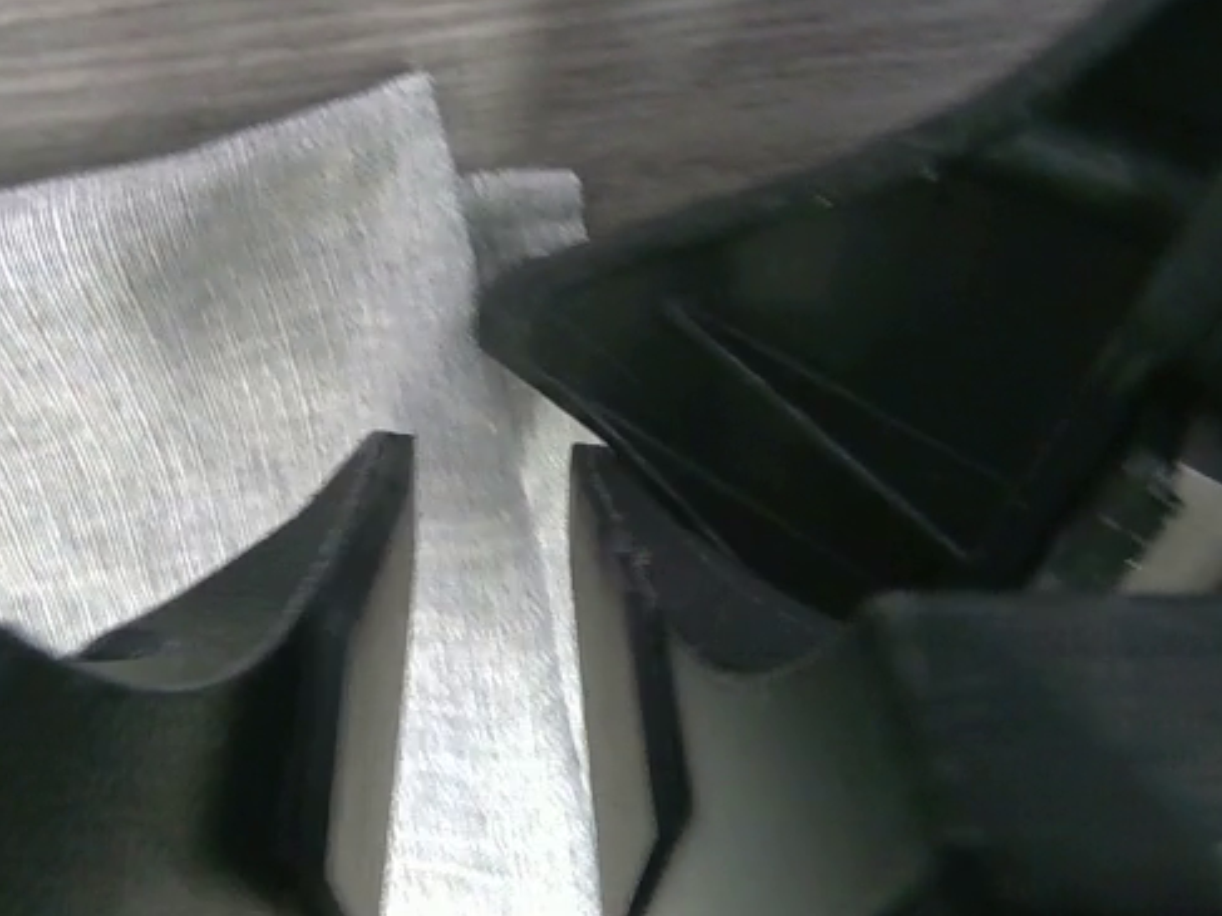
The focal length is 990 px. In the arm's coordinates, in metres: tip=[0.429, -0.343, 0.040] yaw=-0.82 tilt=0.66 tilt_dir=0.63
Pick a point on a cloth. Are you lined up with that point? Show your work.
Cloth: at (33, 402)
Going straight down, the gripper lands at: (481, 432)
Gap right in the image ≈ -0.071 m
Gap up in the image ≈ 0.007 m
Image right, in the arm's axes = (cos(yaw), sin(yaw)) = (cos(-0.82), sin(-0.82)) = (0.682, -0.731)
Image up, in the arm's axes = (-sin(yaw), cos(yaw)) = (0.731, 0.682)
Move = gap right * image right + gap up * image up = -0.071 * (0.682, -0.731) + 0.007 * (0.731, 0.682) = (-0.043, 0.057) m
Target = tip + move = (0.429, -0.343) + (-0.043, 0.057) = (0.386, -0.286) m
Length of the move = sqrt((-0.043)^2 + 0.057^2) = 0.071 m
Lined up (within 0.02 m)? 0.071 >= 0.02, so no
